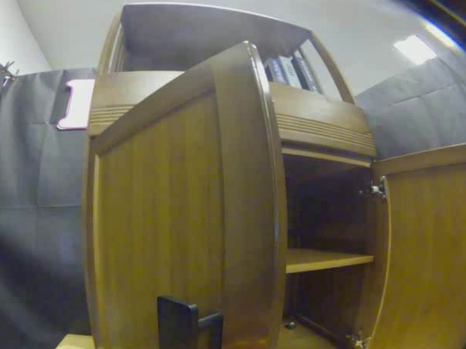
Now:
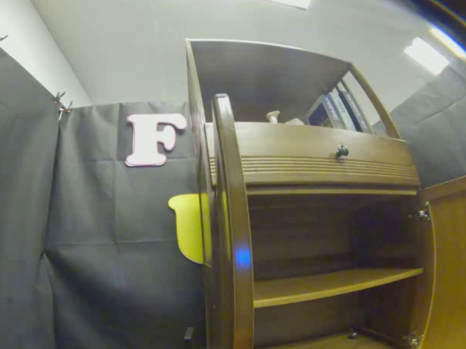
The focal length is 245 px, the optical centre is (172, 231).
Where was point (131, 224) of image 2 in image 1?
[53, 189]
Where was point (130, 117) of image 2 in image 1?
[70, 82]
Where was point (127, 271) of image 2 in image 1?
[45, 238]
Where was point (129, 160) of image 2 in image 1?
[61, 124]
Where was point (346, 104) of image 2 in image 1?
[297, 69]
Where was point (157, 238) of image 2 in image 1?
[78, 203]
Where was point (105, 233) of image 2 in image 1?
[27, 198]
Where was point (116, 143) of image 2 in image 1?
[51, 108]
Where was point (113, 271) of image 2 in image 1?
[32, 238]
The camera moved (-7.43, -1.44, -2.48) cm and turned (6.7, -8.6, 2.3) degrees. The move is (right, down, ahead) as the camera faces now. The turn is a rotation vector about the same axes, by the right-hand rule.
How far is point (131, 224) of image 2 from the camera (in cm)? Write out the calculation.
Same point in image 1: (53, 189)
Lens distortion: too large to triangulate
Depth by eye ≈ 44.1 cm
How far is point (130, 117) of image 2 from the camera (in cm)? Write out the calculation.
Same point in image 1: (70, 82)
Lens distortion: too large to triangulate
Depth by eye ≈ 49.7 cm
